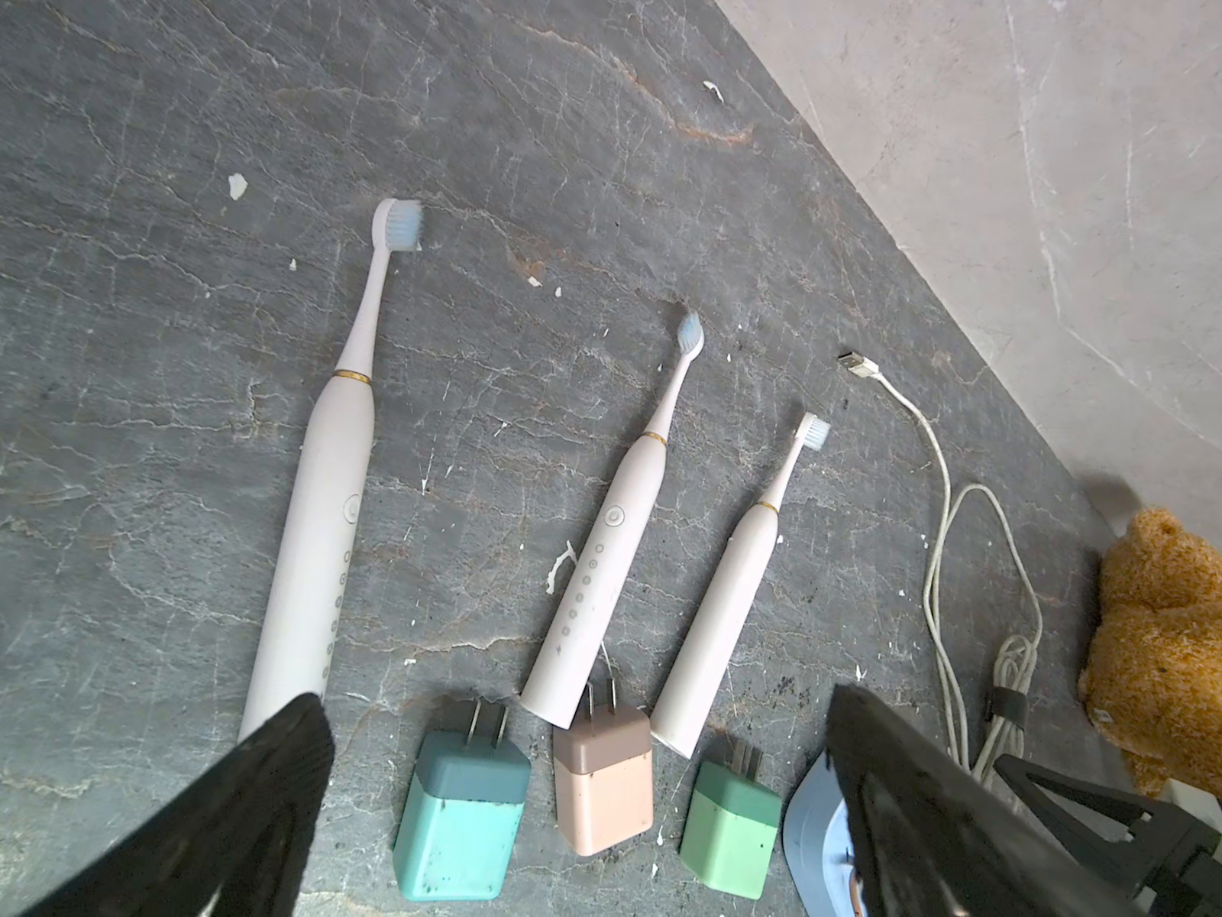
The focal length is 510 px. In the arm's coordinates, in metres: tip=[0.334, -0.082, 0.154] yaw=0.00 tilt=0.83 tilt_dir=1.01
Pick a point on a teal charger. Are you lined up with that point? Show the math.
Teal charger: pixel (470, 778)
Where the gripper would land, going straight down: (412, 632)
Offset right in the picture ≈ 0.019 m
Offset up in the picture ≈ -0.048 m
Picture right, in the arm's axes = (cos(yaw), sin(yaw)) = (cos(0.00), sin(0.00)) = (1.000, 0.000)
Picture up, in the arm's axes = (-sin(yaw), cos(yaw)) = (0.000, 1.000)
Move = offset right × picture right + offset up × picture up = 0.019 × (1.000, 0.000) + (-0.048) × (0.000, 1.000) = (0.019, -0.048) m
Goal = tip + move = (0.334, -0.082) + (0.019, -0.048) = (0.353, -0.130) m
Distance to move = √(0.019² + (-0.048)²) = 0.052 m
Lined up (within 0.02 m)? 0.052 ≥ 0.02, so no
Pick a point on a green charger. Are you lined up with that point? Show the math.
Green charger: pixel (734, 813)
Where the gripper would land, going straight down: (412, 632)
Offset right in the picture ≈ 0.153 m
Offset up in the picture ≈ -0.088 m
Picture right, in the arm's axes = (cos(yaw), sin(yaw)) = (cos(0.00), sin(0.00)) = (1.000, 0.000)
Picture up, in the arm's axes = (-sin(yaw), cos(yaw)) = (0.000, 1.000)
Move = offset right × picture right + offset up × picture up = 0.153 × (1.000, 0.000) + (-0.088) × (0.000, 1.000) = (0.153, -0.088) m
Goal = tip + move = (0.334, -0.082) + (0.153, -0.088) = (0.487, -0.170) m
Distance to move = √(0.153² + (-0.088)²) = 0.177 m
Lined up (within 0.02 m)? 0.177 ≥ 0.02, so no
